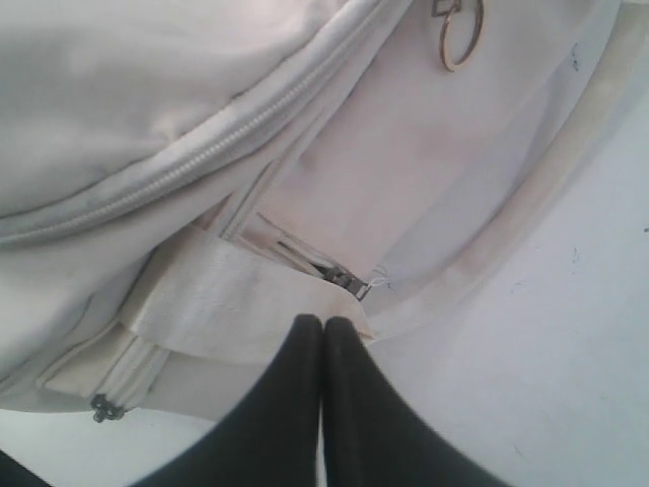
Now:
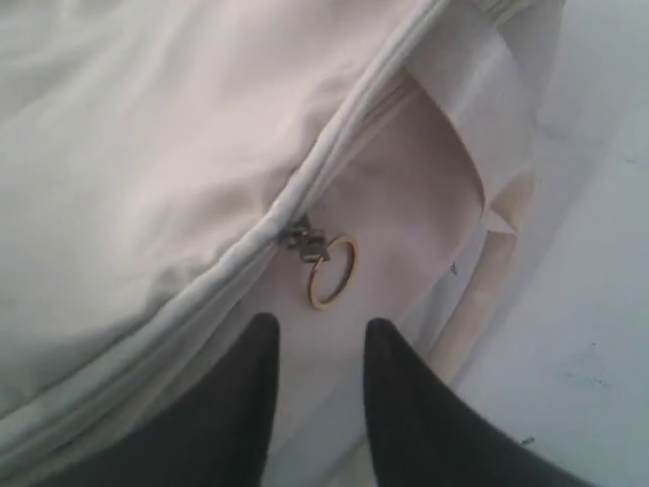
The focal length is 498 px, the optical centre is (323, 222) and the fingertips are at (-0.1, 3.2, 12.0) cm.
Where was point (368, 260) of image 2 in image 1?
[497, 19]
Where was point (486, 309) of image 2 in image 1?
[607, 106]
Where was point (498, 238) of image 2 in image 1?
[631, 16]
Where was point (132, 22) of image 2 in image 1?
out of view
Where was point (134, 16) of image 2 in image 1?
out of view
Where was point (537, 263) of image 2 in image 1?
out of view
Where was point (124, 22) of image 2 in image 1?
out of view
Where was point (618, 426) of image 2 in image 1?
out of view
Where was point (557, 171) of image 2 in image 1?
out of view
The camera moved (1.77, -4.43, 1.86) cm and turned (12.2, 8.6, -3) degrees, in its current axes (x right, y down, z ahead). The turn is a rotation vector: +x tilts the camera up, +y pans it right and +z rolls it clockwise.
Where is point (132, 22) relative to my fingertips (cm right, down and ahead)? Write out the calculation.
Same point in image 1: out of view, so can't triangulate
Depth by eye ≈ 25.5 cm
Right of the camera ≈ -9.7 cm
Down from the camera ≈ -10.1 cm
From the fingertips = (right, down, depth) - fingertips = (-9.7, -10.1, 25.5) - (-0.1, 3.2, 12.0) = (-9.6, -13.3, 13.5) cm
Between the fingers? no
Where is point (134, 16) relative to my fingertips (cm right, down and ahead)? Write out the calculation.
Same point in image 1: out of view, so can't triangulate
Depth by eye ≈ 25.7 cm
Right of the camera = (x - centre x) × depth / focal length = (134 - 323) × 25.7 / 498 = -9.8 cm
Down from the camera = (y - centre y) × depth / focal length = (16 - 222) × 25.7 / 498 = -10.6 cm
From the fingertips = (right, down, depth) - fingertips = (-9.8, -10.6, 25.7) - (-0.1, 3.2, 12.0) = (-9.7, -13.8, 13.7) cm
Between the fingers? no
